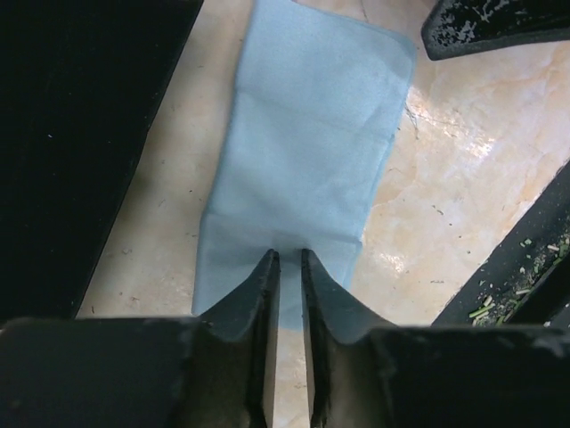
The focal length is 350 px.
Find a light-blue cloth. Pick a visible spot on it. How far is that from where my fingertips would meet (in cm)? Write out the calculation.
Where the fingertips would meet: pixel (291, 259), depth ≈ 14.9 cm
Light-blue cloth: pixel (323, 78), depth ≈ 13.8 cm
Ahead = object depth − fingertip depth = 13.8 − 14.9 = -1.1 cm
Right of the fingertips ≈ 1.3 cm
Down from the fingertips ≈ -7.4 cm
Distance = √(ahead² + right² + down²) = √((-1.1)² + 1.3² + (-7.4)²) = 7.6 cm
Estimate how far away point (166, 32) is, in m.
0.114
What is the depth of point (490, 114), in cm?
14.2
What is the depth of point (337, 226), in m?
0.150
